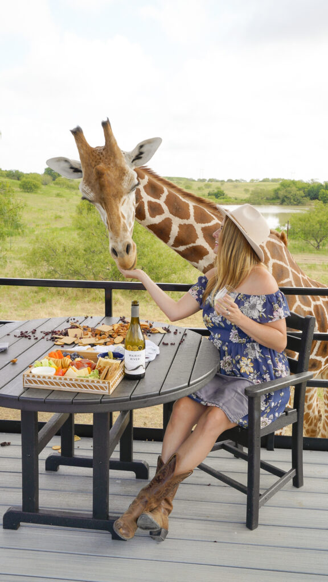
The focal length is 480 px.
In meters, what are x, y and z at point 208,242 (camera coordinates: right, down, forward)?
(0.33, -0.36, 3.62)

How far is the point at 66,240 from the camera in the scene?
1488cm

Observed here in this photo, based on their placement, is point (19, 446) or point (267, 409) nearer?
point (267, 409)

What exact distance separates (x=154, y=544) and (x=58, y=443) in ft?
2.91

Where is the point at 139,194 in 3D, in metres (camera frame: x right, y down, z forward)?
(-0.18, -0.72, 3.58)

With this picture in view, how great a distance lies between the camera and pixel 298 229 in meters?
15.6

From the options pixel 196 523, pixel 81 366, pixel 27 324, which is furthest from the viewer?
pixel 27 324

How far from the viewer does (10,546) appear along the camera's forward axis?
1637 mm

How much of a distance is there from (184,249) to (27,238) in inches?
480

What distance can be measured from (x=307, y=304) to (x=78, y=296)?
1187 centimetres

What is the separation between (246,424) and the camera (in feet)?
5.72

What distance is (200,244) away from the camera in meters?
3.63

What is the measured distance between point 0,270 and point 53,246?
5.73 ft

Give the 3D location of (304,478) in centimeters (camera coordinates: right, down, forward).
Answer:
(61, 82, 209)

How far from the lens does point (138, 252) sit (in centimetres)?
1400

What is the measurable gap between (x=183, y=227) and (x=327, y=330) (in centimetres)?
128

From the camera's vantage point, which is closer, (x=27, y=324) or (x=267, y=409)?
(x=267, y=409)

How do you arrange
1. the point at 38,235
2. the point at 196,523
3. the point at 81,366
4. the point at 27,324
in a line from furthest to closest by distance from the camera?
the point at 38,235 > the point at 27,324 > the point at 196,523 > the point at 81,366

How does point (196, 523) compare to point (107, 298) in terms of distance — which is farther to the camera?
point (107, 298)

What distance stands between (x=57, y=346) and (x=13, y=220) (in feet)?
42.6

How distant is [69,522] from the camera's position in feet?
5.53

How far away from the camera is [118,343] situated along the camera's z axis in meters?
1.83

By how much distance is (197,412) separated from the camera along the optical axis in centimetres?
180
